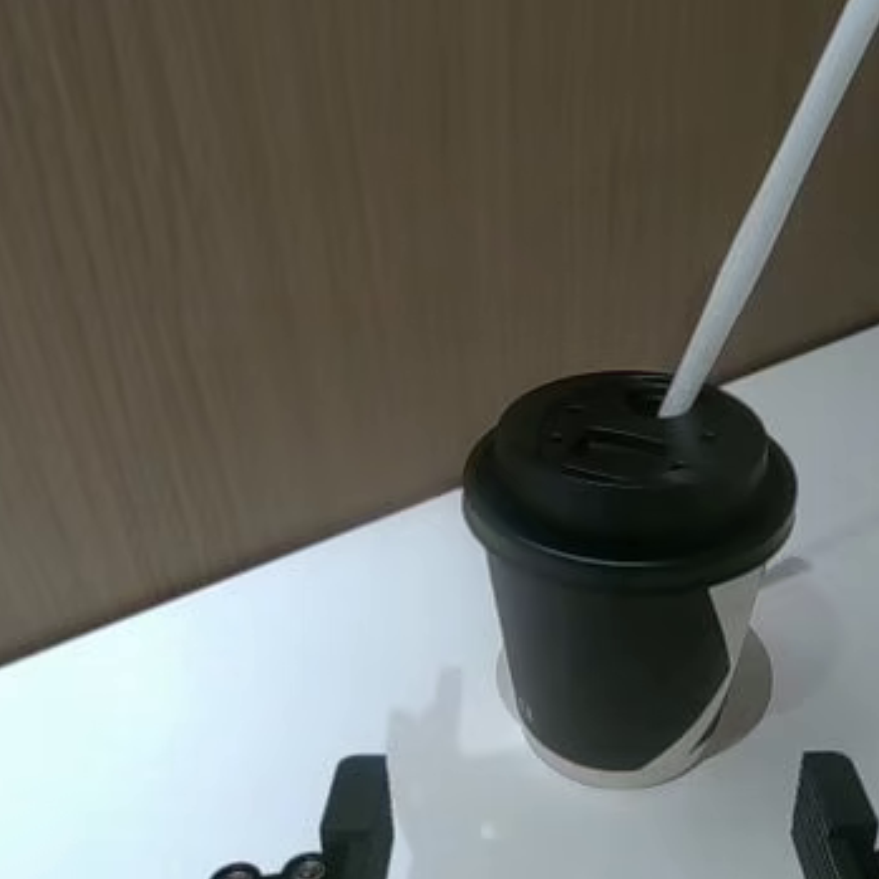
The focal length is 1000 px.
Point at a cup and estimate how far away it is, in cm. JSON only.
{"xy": [630, 525], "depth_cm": 24.3}
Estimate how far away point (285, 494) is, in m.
0.39
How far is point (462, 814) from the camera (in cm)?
29.9
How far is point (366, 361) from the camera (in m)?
0.39
